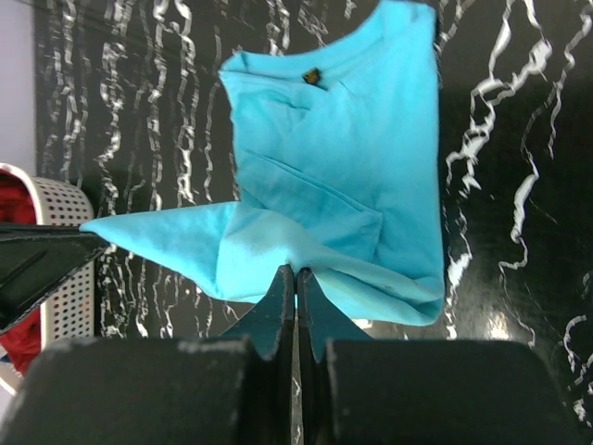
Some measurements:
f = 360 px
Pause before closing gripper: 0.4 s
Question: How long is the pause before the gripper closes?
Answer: 0.4 s

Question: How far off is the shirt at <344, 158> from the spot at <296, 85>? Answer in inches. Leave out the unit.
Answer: 3

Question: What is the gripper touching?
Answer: A light blue cloth garment

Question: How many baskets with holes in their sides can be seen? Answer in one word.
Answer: One

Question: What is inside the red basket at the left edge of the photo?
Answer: The basket is white, with red fabric inside

